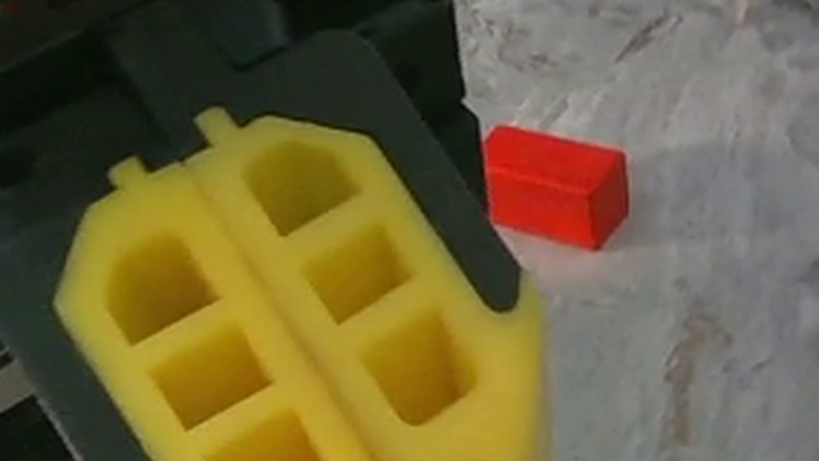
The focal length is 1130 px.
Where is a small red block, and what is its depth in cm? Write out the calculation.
Position in the image: (560, 188)
Edges: (544, 235), (564, 140)
Apparent size = sqrt((564 - 544)**2 + (235 - 140)**2) = 97 px
True size ~ 3.8 cm
Depth = focal length * true size / apparent size = 1130 * 3.8 / 97 = 44.3 cm
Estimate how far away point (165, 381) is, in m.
0.116
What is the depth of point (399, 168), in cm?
12.6
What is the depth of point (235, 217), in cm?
12.1
